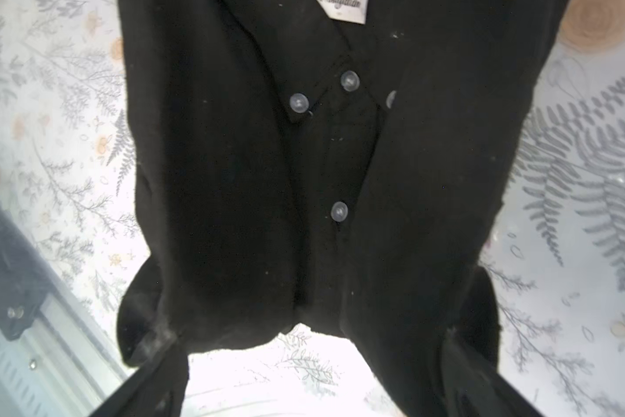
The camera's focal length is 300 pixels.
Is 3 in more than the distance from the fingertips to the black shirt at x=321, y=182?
No.
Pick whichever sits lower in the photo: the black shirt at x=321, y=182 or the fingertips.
The fingertips.
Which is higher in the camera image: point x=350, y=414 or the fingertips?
The fingertips.
